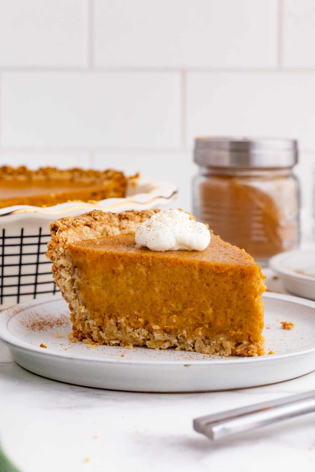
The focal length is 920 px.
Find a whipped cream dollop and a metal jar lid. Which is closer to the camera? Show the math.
Whipped cream dollop: at (173, 232), depth ~ 47.0 cm
Metal jar lid: at (245, 152), depth ~ 64.2 cm
Depths: 47.0 < 64.2
Closer: whipped cream dollop
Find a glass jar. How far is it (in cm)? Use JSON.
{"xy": [248, 193], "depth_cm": 64.6}
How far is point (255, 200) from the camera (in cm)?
64.6
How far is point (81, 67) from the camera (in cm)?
84.7
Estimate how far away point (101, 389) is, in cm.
43.5
